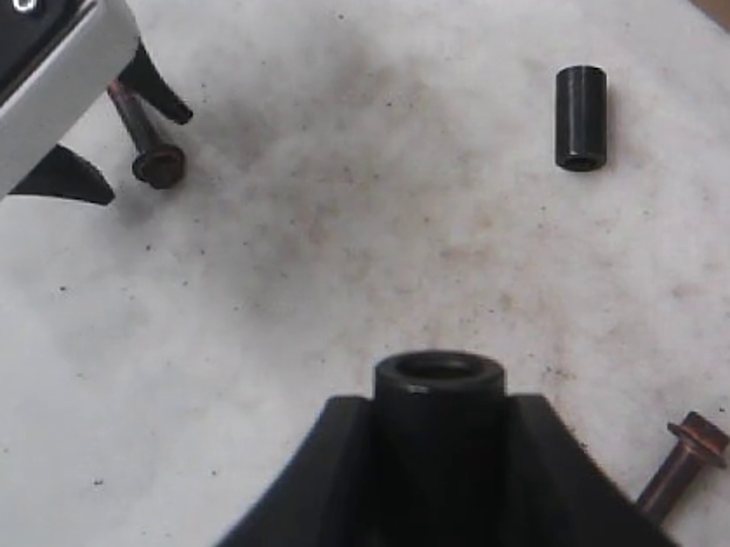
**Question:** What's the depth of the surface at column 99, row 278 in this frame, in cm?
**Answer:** 35cm.

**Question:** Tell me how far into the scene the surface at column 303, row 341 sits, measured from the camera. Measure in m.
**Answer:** 0.32m.

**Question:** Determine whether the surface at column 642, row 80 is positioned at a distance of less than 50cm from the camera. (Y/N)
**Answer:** Y.

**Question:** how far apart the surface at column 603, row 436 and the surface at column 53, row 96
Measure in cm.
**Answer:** 19cm.

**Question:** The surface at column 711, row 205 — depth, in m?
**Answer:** 0.28m.

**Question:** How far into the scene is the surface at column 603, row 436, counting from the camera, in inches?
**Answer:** 11in.

